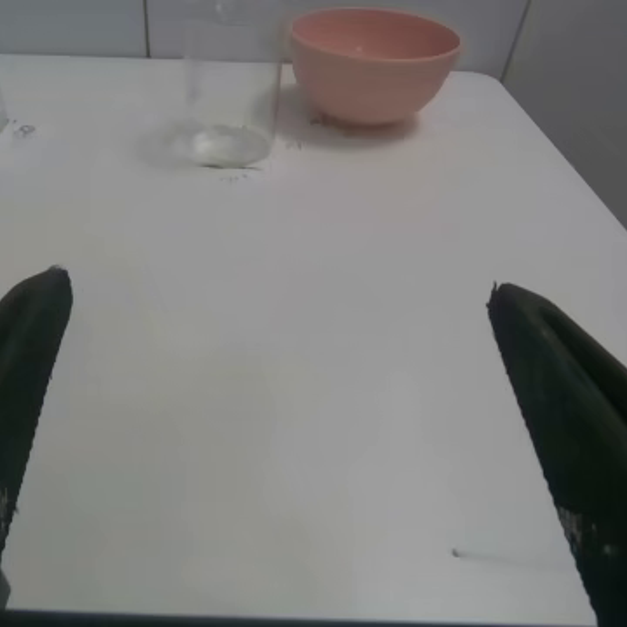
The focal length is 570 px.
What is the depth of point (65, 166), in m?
0.449
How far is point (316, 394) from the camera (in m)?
0.281
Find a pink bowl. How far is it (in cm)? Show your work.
Pixel: (363, 63)
Edge pixels: (293, 67), (451, 67)
Size in pixels = 451 - 293 = 158 px
Real size ~ 12.7 cm
Depth = focal length * real size / size in pixels = 570 * 12.7 / 158 = 45.8 cm
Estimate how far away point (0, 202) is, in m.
0.405
